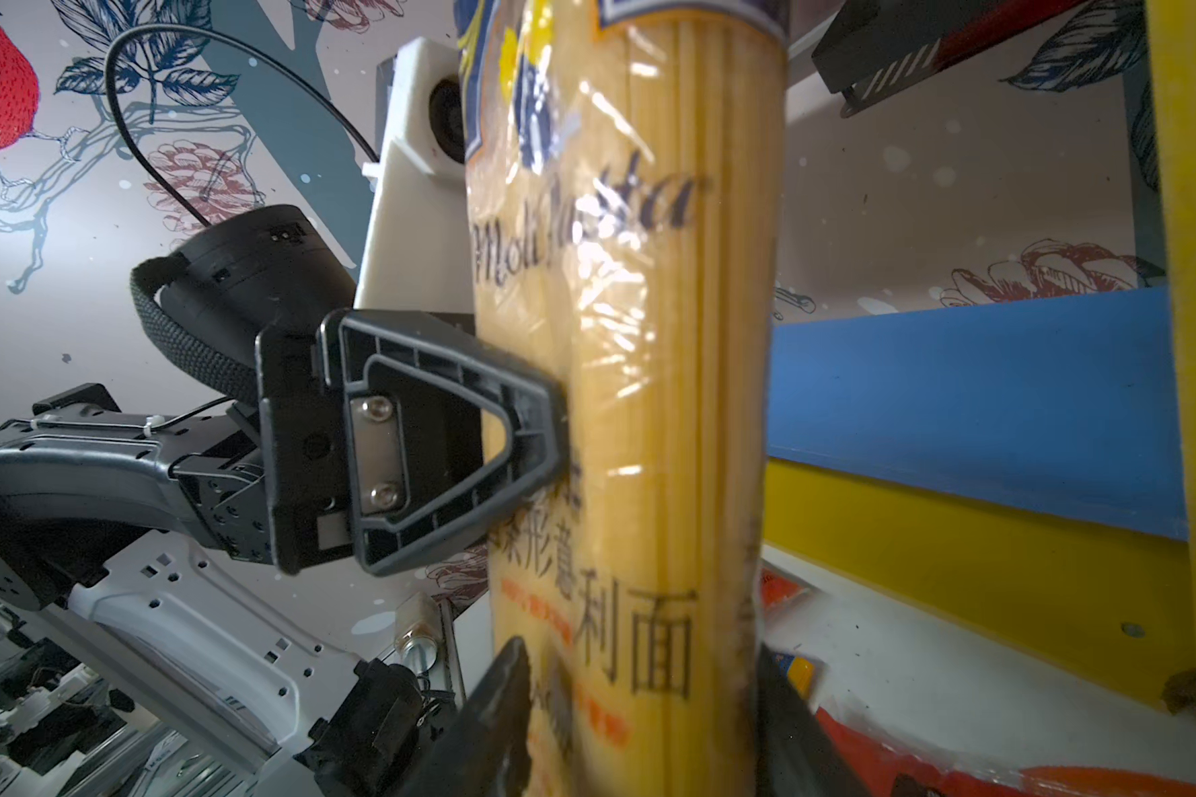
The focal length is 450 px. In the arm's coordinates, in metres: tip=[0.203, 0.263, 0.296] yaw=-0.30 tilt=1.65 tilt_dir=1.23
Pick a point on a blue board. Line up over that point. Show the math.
Blue board: pixel (1014, 405)
Going straight down, the gripper lands: below the image
Error right in the image ≈ 0.207 m
Error up in the image ≈ 0.198 m
Image right, in the arm's axes = (cos(yaw), sin(yaw)) = (cos(-0.30), sin(-0.30)) = (0.955, -0.296)
Image up, in the arm's axes = (-sin(yaw), cos(yaw)) = (0.296, 0.955)
Move = error right × image right + error up × image up = 0.207 × (0.955, -0.296) + 0.198 × (0.296, 0.955) = (0.256, 0.128) m
Goal = tip + move = (0.203, 0.263) + (0.256, 0.128) = (0.459, 0.391) m
Length of the move = √(0.256² + 0.128²) = 0.286 m
Lined up already (within 0.02 m)? 0.286 ≥ 0.02, so no
